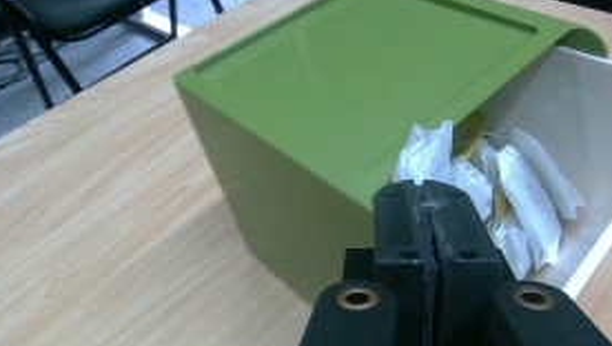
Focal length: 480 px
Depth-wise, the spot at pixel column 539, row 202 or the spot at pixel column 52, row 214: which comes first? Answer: The spot at pixel column 539, row 202.
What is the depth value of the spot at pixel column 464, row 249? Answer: 79 mm.
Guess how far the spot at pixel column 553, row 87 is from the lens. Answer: 225 mm.
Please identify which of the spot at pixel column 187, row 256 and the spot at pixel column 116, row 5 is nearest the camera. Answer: The spot at pixel column 187, row 256.
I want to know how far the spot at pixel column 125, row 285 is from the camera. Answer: 311 mm.
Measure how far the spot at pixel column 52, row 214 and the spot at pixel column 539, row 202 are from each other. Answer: 330 mm.
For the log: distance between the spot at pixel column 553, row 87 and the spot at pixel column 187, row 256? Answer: 237 mm.
